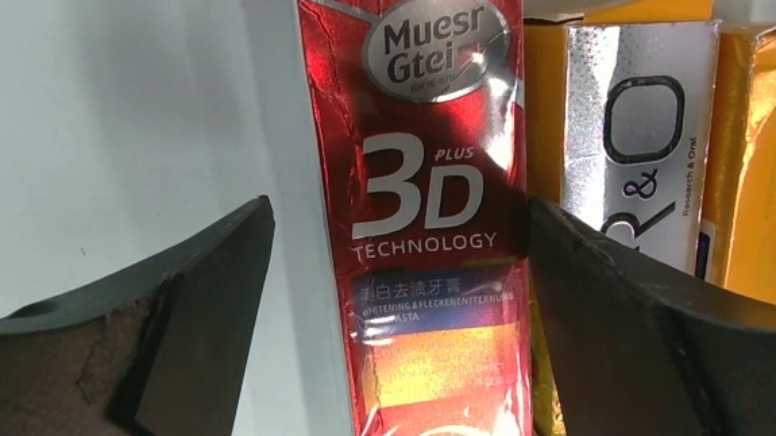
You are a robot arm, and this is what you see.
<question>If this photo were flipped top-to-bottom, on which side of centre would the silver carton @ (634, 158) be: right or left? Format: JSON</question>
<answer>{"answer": "right"}</answer>
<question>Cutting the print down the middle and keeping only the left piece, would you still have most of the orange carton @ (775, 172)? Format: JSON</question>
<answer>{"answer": "no"}</answer>
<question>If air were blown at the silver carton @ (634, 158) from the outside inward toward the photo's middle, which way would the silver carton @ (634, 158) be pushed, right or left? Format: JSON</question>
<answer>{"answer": "left"}</answer>
